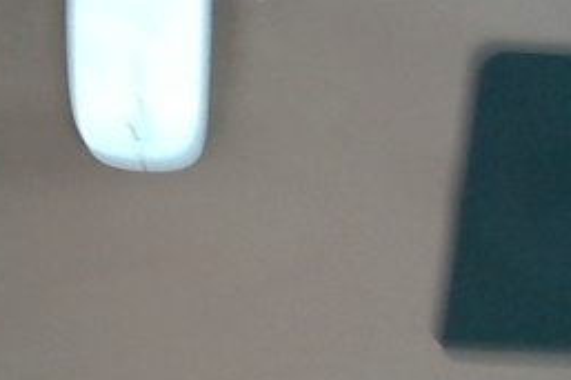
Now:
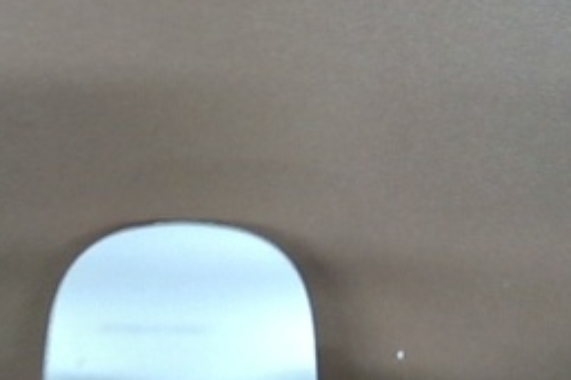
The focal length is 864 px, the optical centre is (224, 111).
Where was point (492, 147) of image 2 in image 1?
out of view
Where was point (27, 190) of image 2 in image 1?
out of view
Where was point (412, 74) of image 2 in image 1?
out of view
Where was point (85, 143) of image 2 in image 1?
out of view
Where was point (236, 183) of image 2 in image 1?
out of view
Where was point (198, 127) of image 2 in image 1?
out of view
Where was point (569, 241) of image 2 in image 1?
out of view
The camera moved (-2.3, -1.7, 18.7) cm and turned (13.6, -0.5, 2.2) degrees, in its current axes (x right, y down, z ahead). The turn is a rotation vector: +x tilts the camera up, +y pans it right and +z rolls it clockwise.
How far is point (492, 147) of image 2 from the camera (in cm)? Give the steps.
Same point in image 1: out of view, so can't triangulate
Depth by eye ≈ 18.9 cm
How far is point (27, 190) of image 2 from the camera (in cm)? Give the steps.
Same point in image 1: out of view, so can't triangulate
Depth by eye ≈ 19.3 cm
